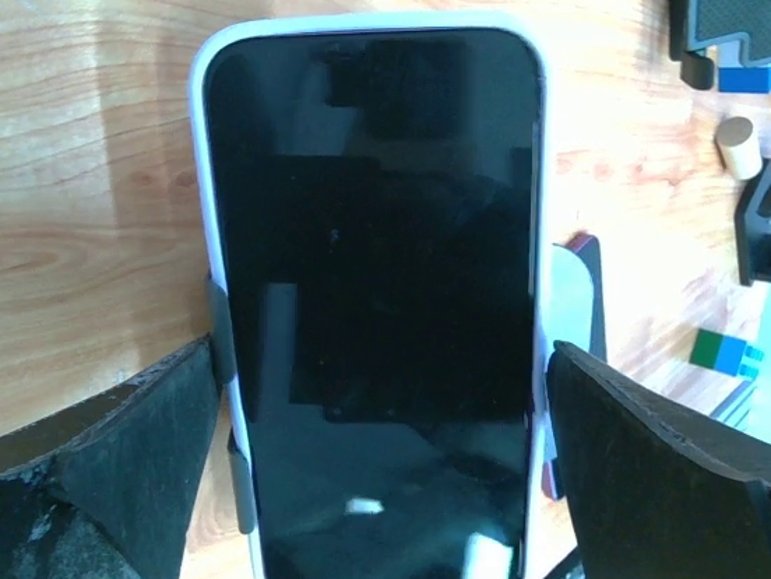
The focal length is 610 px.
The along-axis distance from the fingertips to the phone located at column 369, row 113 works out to 23 mm.
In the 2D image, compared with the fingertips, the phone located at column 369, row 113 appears higher.
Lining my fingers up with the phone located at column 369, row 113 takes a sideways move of 3 mm left.
